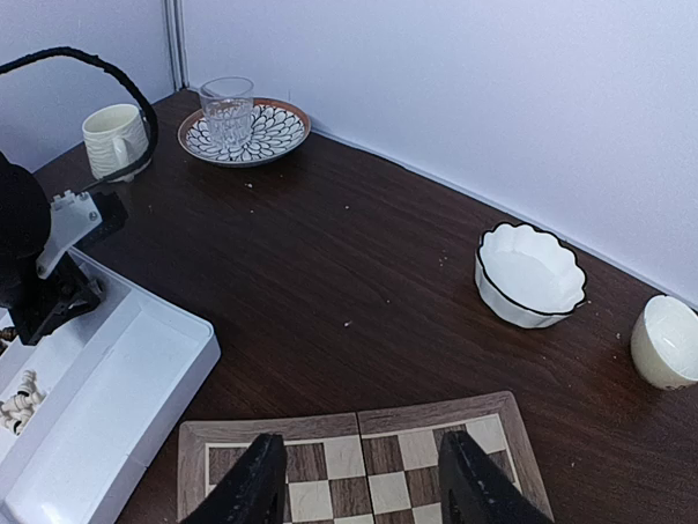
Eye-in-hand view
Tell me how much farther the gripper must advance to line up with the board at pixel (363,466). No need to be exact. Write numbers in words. Eleven centimetres
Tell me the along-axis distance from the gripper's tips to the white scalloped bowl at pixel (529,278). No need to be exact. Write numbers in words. Thirty-three centimetres
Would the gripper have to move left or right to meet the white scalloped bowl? Right
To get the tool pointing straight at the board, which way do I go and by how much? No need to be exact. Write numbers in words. Right: zero centimetres, then down: seventeen centimetres
